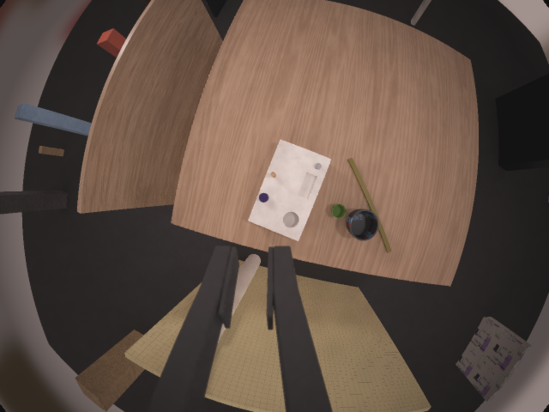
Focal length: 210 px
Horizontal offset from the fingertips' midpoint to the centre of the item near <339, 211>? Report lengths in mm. 127 mm
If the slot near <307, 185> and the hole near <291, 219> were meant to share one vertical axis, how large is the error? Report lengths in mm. 84 mm
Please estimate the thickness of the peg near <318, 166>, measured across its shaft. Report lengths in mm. 14 mm
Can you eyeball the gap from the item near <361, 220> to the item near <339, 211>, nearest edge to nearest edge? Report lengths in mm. 12 mm
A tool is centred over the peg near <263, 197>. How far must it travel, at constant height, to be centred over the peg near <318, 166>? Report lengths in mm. 139 mm
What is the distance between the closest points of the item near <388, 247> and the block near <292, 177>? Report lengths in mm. 49 mm
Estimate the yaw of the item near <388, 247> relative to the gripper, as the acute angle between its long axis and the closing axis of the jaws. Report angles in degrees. 64°
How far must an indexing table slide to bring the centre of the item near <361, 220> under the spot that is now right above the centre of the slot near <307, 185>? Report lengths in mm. 159 mm
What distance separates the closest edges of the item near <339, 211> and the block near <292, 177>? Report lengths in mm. 47 mm
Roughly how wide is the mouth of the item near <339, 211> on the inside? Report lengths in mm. 31 mm
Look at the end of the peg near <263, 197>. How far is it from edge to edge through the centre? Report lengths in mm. 21 mm
